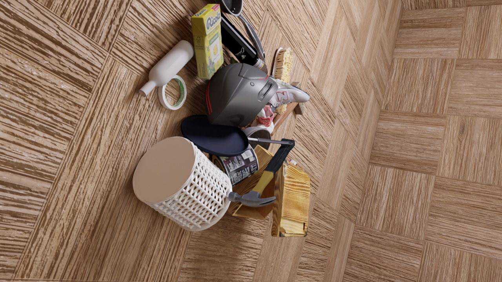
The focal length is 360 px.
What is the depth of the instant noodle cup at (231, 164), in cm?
108.7
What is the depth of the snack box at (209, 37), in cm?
99.2
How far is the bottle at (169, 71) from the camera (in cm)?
91.8
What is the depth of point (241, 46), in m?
1.076
